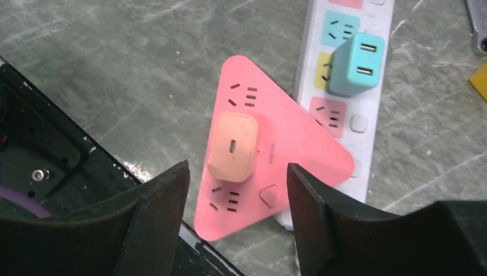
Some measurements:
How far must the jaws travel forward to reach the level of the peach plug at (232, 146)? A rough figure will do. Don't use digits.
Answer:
twelve millimetres
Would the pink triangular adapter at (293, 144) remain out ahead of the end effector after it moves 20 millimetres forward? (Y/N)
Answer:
Y
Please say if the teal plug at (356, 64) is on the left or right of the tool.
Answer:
right
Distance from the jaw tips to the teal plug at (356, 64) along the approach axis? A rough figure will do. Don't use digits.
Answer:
seventy-seven millimetres
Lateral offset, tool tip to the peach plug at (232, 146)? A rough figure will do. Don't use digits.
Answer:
four millimetres to the left
